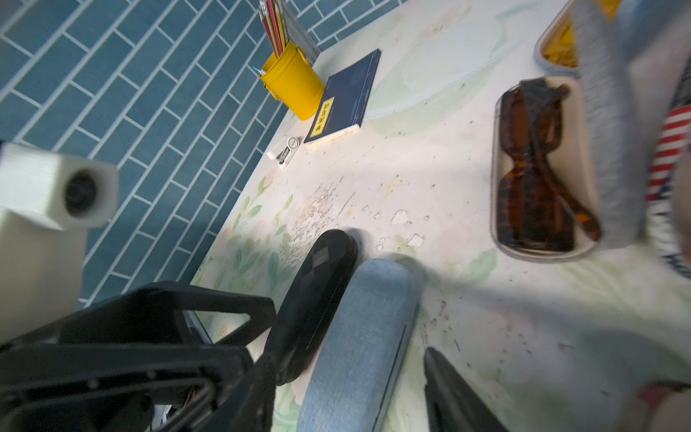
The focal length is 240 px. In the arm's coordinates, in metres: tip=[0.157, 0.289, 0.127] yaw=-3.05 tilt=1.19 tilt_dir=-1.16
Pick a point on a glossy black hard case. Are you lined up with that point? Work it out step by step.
Glossy black hard case: pixel (317, 291)
Spot straight below the gripper: (453, 385)
Gap right in the picture ≈ -0.106 m
Gap up in the picture ≈ 0.077 m
Picture right, in the arm's axes = (cos(yaw), sin(yaw)) = (cos(-3.05), sin(-3.05)) = (-0.996, -0.091)
Picture up, in the arm's axes = (-sin(yaw), cos(yaw)) = (0.091, -0.996)
Move = gap right * picture right + gap up * picture up = -0.106 * (-0.996, -0.091) + 0.077 * (0.091, -0.996) = (0.113, -0.067) m
Goal = tip + move = (0.157, 0.289) + (0.113, -0.067) = (0.270, 0.222) m
Length of the move = sqrt(0.113^2 + (-0.067)^2) = 0.131 m
Lined up (within 0.02 m)? 0.131 >= 0.02, so no
